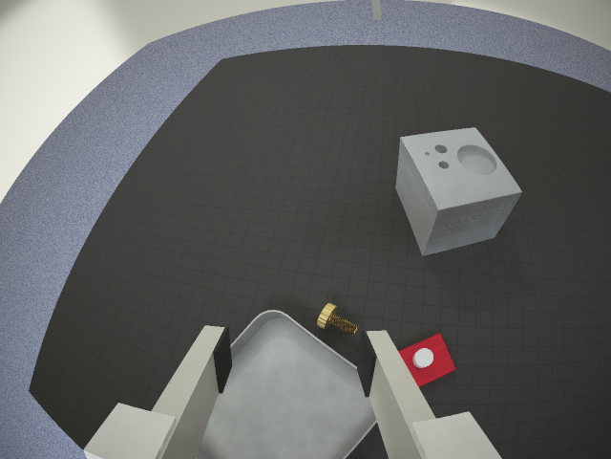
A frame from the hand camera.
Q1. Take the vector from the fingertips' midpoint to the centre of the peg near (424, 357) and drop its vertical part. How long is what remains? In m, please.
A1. 0.09 meters

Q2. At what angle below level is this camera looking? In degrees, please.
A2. 55°

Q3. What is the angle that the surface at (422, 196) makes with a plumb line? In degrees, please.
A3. 0°

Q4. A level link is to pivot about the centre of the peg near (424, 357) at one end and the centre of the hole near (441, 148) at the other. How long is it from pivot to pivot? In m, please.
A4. 0.18 meters

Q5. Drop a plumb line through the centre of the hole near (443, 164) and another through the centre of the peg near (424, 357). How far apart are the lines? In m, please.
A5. 0.16 meters

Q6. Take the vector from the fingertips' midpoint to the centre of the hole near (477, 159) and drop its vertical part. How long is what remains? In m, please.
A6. 0.23 meters

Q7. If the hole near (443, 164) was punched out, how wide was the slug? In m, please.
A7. 0.01 meters

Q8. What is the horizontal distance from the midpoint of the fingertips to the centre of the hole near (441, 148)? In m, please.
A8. 0.22 meters

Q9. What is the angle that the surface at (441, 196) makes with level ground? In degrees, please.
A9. 0°

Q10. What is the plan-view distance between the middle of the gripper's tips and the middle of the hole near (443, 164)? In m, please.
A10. 0.20 meters

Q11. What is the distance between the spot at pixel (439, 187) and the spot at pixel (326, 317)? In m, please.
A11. 0.15 meters

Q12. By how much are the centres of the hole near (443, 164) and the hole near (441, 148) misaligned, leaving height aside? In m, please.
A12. 0.02 meters

